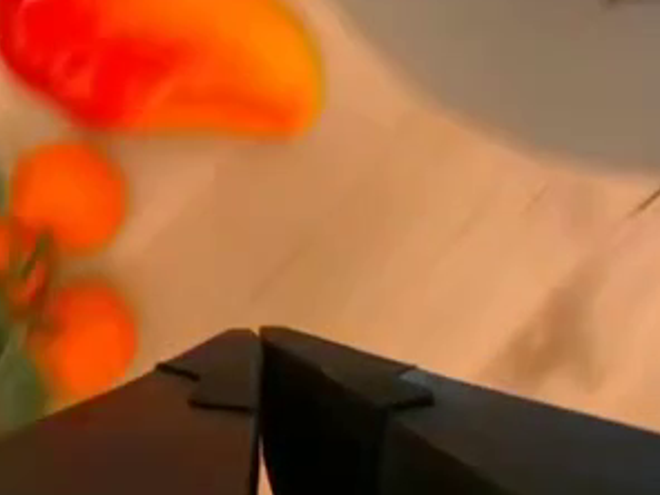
**Length of the straight line joining the spot at pixel (435,346) and the spot at pixel (513,277)?
a) 7.0 centimetres b) 2.9 centimetres c) 4.5 centimetres**
c

**Length of the straight line joining the spot at pixel (460,221) and the spot at pixel (522,299)?
a) 0.9 centimetres b) 4.5 centimetres c) 1.6 centimetres d) 2.7 centimetres**
b

**Length of the straight line joining the spot at pixel (224,409) and the spot at pixel (380,123)?
a) 51.4 centimetres b) 25.9 centimetres**
b

**Which of the spot at pixel (435,346) or the spot at pixel (224,409) is the shorter distance from the camera?
a) the spot at pixel (435,346) b) the spot at pixel (224,409)**
b

**Tell me the distance from the camera to the spot at pixel (101,253).
a) 28.9 centimetres b) 47.8 centimetres**
a

